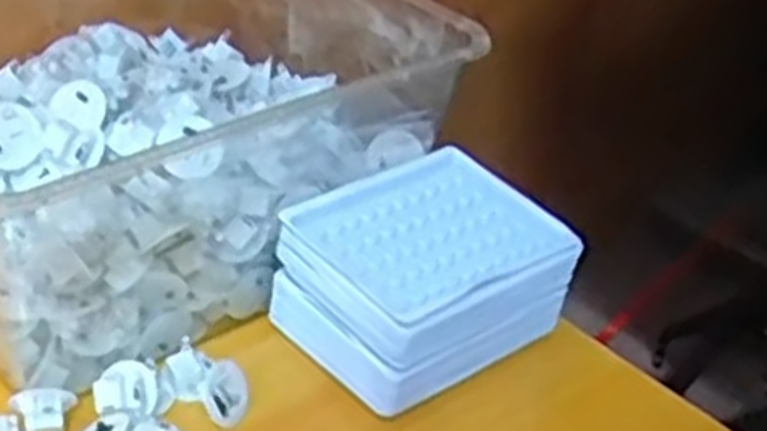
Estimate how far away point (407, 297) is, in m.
0.55
